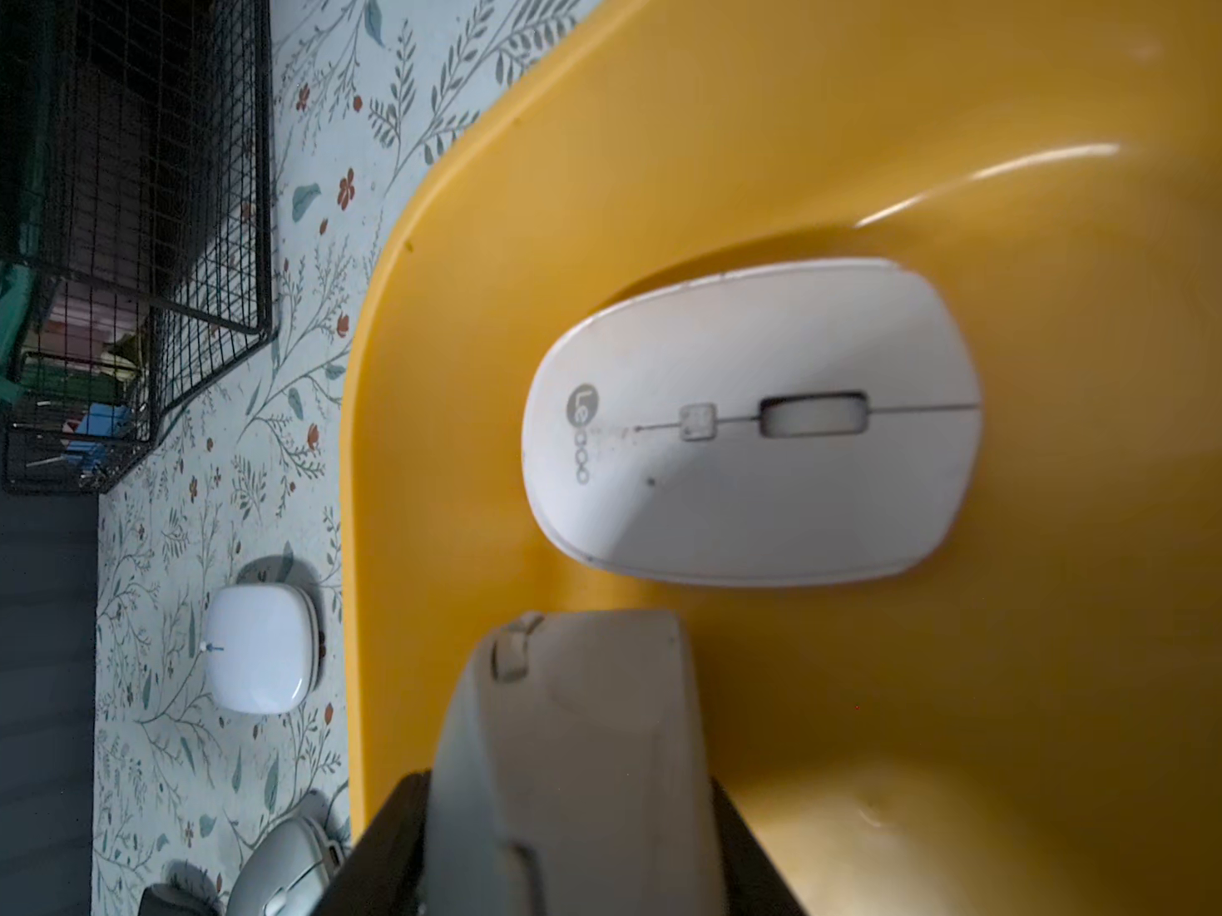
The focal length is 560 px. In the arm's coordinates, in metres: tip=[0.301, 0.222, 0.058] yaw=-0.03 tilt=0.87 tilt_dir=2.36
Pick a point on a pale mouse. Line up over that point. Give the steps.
Pale mouse: at (582, 758)
Where the gripper would land: (698, 732)
Offset right in the image ≈ 0.019 m (measured parallel to the ground, though from here the point appears left of the landing spot)
Offset up in the image ≈ 0.017 m (measured parallel to the ground, though from here the point appears below the landing spot)
Image right, in the arm's axes = (cos(yaw), sin(yaw)) = (cos(-0.03), sin(-0.03)) = (1.000, -0.030)
Image up, in the arm's axes = (-sin(yaw), cos(yaw)) = (0.030, 1.000)
Move = offset right · image right + offset up · image up = 0.019 · (1.000, -0.030) + 0.017 · (0.030, 1.000) = (0.020, 0.016) m
Target = tip + move = (0.301, 0.222) + (0.020, 0.016) = (0.321, 0.238) m
Distance to move = √(0.020² + 0.016²) = 0.026 m
Lined up to begin with (within 0.02 m)? 0.026 ≥ 0.02, so no
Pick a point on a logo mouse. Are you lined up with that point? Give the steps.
Logo mouse: at (749, 429)
Where the gripper would land: (698, 732)
Offset right in the image ≈ 0.024 m
Offset up in the image ≈ 0.061 m
Image right, in the arm's axes = (cos(yaw), sin(yaw)) = (cos(-0.03), sin(-0.03)) = (1.000, -0.030)
Image up, in the arm's axes = (-sin(yaw), cos(yaw)) = (0.030, 1.000)
Move = offset right · image right + offset up · image up = 0.024 · (1.000, -0.030) + 0.061 · (0.030, 1.000) = (0.026, 0.060) m
Target = tip + move = (0.301, 0.222) + (0.026, 0.060) = (0.327, 0.282) m
Distance to move = √(0.026² + 0.060²) = 0.065 m
Lined up (within 0.02 m)? 0.065 ≥ 0.02, so no
